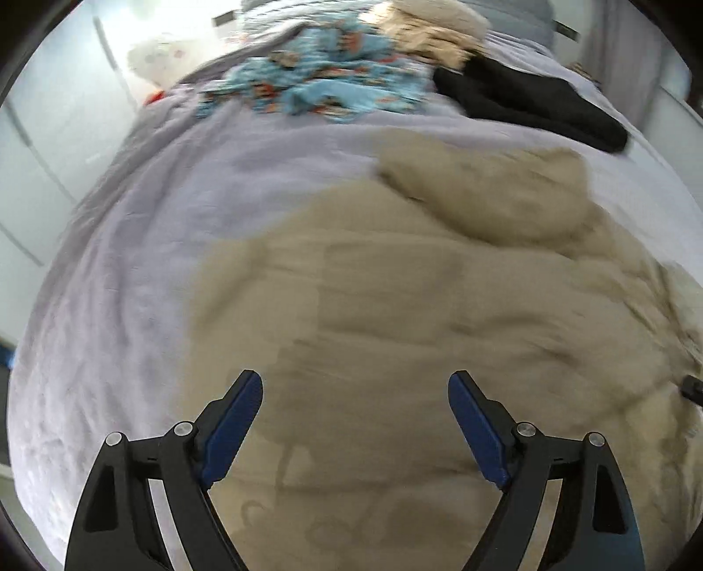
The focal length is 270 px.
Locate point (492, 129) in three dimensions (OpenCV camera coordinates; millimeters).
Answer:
(200, -245, 295)

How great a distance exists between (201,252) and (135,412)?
0.567ft

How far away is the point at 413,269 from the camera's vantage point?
17.3cm

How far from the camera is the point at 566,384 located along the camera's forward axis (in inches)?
5.15

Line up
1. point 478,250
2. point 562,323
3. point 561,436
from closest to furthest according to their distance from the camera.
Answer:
point 561,436
point 562,323
point 478,250

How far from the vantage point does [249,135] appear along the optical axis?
1.138ft

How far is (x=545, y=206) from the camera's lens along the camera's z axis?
18.7cm

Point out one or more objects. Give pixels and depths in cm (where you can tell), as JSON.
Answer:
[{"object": "lilac bed cover", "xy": [131, 263], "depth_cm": 24.8}, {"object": "black garment", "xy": [527, 101], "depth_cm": 31.0}, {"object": "cream knit", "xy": [434, 31]}, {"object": "large beige quilted puffer jacket", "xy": [418, 286], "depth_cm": 16.7}, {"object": "blue monkey-print garment", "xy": [317, 88], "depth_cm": 31.5}]

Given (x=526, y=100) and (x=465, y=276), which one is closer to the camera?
(x=465, y=276)

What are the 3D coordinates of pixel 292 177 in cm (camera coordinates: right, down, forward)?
(-6.7, -13.8, 27.8)

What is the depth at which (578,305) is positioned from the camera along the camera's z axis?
0.160 metres

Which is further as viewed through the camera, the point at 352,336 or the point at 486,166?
the point at 486,166

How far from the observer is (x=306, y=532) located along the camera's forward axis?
0.110 m

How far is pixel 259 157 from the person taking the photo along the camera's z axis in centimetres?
30.7

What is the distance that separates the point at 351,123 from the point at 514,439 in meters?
0.382

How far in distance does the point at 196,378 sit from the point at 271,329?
5.9 centimetres

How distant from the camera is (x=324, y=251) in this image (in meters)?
0.182

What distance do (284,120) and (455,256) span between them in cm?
35.1
